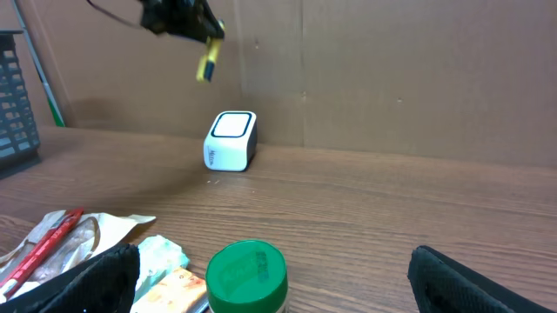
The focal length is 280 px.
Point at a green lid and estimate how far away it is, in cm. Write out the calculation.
Location: (246, 278)
Opposite edges: (205, 276), (286, 276)
Size in pixels = 286 - 205 = 81 px
Real size ~ 6.4 cm
Distance from the camera = focal length * real size / size in pixels = 280 * 6.4 / 81 = 22.1 cm
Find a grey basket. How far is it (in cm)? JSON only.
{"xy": [18, 126], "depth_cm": 59.4}
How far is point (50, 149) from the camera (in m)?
0.73
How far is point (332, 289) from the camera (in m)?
0.30
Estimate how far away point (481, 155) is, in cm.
53.8
